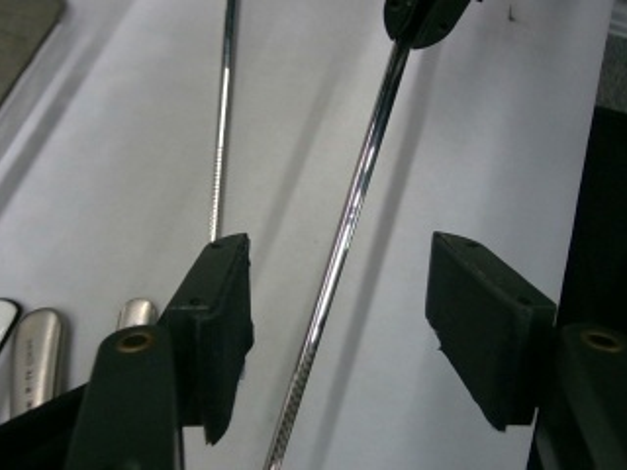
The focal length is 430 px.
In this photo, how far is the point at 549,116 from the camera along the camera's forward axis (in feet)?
0.622

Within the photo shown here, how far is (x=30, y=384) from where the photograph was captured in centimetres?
14.3

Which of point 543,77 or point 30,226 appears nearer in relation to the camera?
point 30,226

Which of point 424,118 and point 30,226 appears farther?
point 424,118

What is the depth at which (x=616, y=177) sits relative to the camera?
26.5 centimetres

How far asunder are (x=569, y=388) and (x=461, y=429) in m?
0.102

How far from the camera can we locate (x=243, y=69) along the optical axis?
0.190 meters

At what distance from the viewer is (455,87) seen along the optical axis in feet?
0.630

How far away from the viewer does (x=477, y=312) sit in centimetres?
8.1

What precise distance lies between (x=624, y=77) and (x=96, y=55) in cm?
114.2

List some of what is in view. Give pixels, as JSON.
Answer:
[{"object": "held rod", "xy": [351, 222]}]

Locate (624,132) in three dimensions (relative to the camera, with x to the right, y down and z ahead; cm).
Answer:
(21.5, -7.1, 29.6)

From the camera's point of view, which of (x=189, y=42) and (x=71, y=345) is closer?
(x=71, y=345)

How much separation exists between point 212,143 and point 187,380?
0.421 feet

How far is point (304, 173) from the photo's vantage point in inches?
6.95

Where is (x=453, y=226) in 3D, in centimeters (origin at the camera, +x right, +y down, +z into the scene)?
(5.6, -0.4, 17.2)

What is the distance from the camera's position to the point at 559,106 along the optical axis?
0.191m

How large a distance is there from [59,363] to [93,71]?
12.5cm
